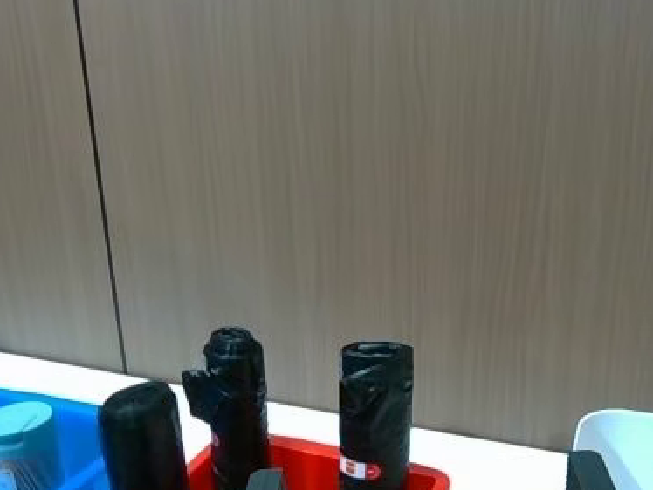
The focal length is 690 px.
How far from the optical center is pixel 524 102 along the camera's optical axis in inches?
20.71

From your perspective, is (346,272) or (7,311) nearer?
(346,272)

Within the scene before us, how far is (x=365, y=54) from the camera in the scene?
0.569 meters

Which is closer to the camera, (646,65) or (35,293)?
(646,65)

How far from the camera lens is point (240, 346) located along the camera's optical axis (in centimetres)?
45.4

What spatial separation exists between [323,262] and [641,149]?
291 millimetres

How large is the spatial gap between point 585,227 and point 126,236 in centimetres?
44.8

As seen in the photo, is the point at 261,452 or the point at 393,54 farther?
the point at 393,54

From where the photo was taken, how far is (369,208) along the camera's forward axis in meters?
0.605

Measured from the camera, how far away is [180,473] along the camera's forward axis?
0.387m

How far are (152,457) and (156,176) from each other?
0.368 meters

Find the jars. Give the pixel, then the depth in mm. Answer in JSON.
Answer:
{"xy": [18, 449], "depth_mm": 508}

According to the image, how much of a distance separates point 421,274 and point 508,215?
9.5 cm

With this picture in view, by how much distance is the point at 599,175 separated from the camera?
0.517 metres

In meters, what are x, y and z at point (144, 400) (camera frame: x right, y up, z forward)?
(-0.095, -0.082, 0.373)

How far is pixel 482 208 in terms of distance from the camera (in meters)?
0.563

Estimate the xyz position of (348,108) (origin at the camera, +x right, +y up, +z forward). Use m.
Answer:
(0.020, 0.115, 0.588)

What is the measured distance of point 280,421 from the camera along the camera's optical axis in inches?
26.39
